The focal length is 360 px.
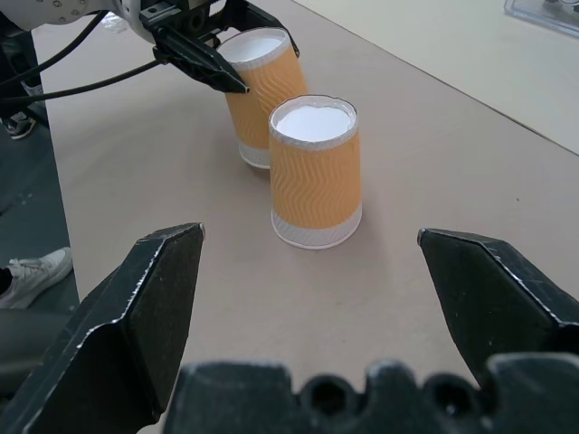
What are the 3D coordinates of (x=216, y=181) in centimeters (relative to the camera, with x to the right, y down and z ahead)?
(-6.1, -3.1, 32.6)

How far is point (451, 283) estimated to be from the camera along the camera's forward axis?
87mm

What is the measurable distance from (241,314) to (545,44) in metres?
0.514

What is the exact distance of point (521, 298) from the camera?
6.3 centimetres

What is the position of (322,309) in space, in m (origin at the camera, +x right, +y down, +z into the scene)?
(0.026, 0.062, 0.236)

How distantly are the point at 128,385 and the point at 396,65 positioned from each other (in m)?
0.470

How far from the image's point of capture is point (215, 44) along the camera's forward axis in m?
0.301

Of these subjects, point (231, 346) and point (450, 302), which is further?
point (231, 346)

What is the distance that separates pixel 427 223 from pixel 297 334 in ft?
0.432

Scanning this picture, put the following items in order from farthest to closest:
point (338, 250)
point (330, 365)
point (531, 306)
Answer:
1. point (338, 250)
2. point (330, 365)
3. point (531, 306)

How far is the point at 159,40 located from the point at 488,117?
0.319 meters

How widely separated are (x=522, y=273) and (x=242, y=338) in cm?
18.9

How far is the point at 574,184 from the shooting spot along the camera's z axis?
0.291m

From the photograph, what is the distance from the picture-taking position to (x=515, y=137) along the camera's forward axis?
1.105 feet

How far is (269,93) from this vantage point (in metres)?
0.260

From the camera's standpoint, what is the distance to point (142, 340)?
0.201ft

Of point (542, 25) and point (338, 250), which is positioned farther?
point (542, 25)

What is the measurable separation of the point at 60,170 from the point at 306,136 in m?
0.281

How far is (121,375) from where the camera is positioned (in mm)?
61

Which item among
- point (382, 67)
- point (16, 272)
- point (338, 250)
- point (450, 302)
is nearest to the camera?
point (450, 302)

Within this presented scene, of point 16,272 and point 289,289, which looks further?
point 16,272

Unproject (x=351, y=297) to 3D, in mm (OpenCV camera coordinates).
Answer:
(46, 55, 240)

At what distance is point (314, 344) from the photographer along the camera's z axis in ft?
0.724
